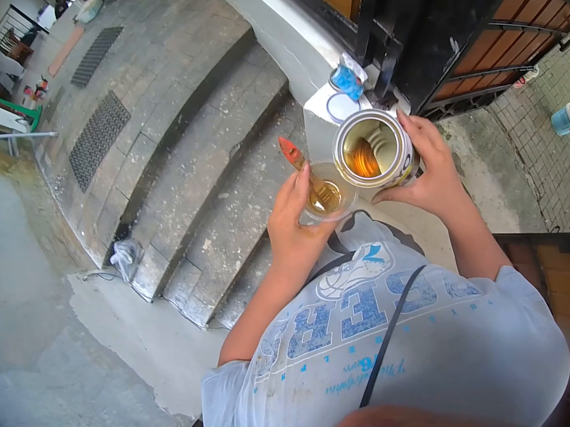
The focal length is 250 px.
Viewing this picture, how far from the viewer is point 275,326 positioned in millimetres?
321

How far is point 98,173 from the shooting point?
3.580ft

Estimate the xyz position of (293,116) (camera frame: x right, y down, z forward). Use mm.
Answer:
(40, -492, 1210)

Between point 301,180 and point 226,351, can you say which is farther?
point 226,351

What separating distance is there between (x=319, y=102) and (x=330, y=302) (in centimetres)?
50.2

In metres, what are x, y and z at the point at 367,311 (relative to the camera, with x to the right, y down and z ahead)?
(0.085, 0.105, 0.240)

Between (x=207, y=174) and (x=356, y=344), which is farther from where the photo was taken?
(x=207, y=174)

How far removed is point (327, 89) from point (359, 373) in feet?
2.08

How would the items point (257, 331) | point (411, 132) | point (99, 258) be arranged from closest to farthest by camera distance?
point (411, 132), point (257, 331), point (99, 258)

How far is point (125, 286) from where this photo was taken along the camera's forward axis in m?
1.11

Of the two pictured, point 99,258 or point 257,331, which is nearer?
point 257,331

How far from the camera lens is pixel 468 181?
59.25 inches

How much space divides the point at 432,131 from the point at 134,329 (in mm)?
1239

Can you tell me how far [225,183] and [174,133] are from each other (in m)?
0.37

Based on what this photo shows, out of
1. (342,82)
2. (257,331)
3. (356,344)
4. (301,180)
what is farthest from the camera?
(342,82)

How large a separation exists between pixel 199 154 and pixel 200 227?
382mm

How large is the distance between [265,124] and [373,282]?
1104mm

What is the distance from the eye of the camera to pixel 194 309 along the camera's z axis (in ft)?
4.13

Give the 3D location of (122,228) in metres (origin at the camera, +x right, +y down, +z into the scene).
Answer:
(-0.850, 0.093, 1.110)

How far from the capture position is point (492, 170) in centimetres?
154.1

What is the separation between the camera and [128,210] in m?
1.09

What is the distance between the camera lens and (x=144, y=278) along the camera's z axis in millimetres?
1157

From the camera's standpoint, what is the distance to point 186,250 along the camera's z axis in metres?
1.26
